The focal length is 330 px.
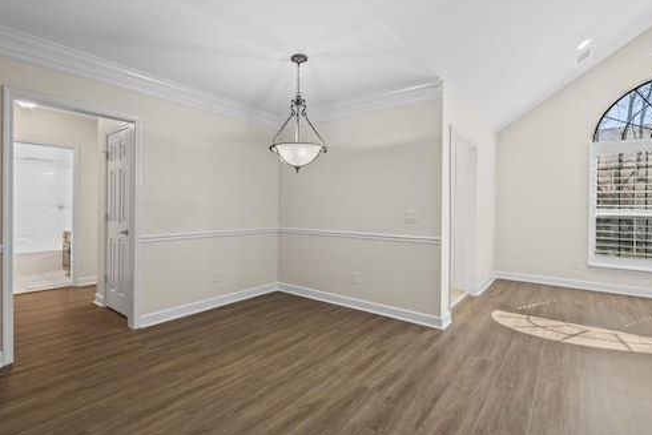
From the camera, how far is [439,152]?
3.68 meters

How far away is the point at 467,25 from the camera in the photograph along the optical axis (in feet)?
9.38

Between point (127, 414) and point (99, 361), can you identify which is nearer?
point (127, 414)

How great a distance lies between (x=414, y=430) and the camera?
205 centimetres

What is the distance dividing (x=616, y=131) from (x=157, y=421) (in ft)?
23.1

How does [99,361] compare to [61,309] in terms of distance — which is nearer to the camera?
[99,361]

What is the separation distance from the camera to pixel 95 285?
194 inches

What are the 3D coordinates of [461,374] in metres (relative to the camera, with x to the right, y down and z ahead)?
(1.03, 1.23, 2.78)

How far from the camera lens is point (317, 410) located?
2.16 metres

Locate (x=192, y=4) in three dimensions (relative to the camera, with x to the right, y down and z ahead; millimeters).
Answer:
(-929, -1460, 2178)

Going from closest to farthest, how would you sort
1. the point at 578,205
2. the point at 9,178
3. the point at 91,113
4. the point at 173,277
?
the point at 9,178
the point at 91,113
the point at 173,277
the point at 578,205

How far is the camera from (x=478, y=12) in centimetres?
274

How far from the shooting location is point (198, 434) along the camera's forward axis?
6.03ft

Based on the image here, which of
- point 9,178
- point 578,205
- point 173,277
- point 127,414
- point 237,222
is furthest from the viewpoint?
point 578,205

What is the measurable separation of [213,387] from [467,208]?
14.1 feet

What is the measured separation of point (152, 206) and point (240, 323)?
1.58 metres

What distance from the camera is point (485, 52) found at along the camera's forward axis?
3377mm

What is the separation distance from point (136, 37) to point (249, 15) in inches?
39.2

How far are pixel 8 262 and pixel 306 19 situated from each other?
3.00m

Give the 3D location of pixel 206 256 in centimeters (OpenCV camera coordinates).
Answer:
(-149, 48, 397)

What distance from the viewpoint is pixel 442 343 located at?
11.0ft

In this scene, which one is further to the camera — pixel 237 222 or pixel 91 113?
pixel 237 222

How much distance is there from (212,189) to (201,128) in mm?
748
